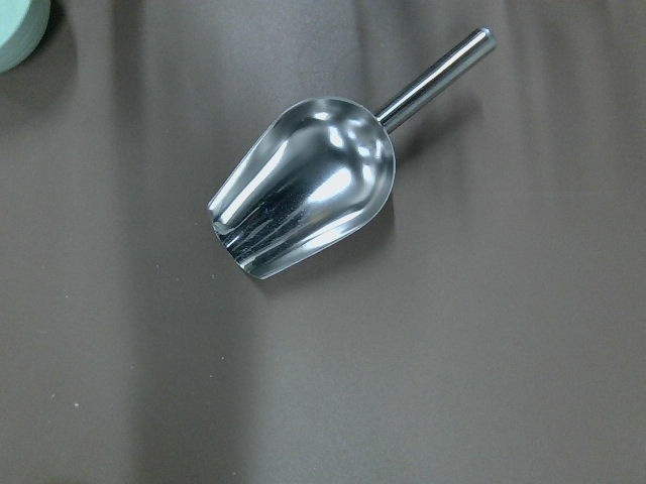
Please report the distance between the lens and the metal scoop at (303, 196). (Unit: cm) Reply in plain English.

It's 33.2 cm away.

The spot at pixel (334, 273) is how far from the camera in cm? Reply in plain English.

I'd estimate 35.2 cm.

From where this photo was taken, how far away is the spot at pixel (445, 197) in cm? Reply in plain English.

It's 35.5 cm away.

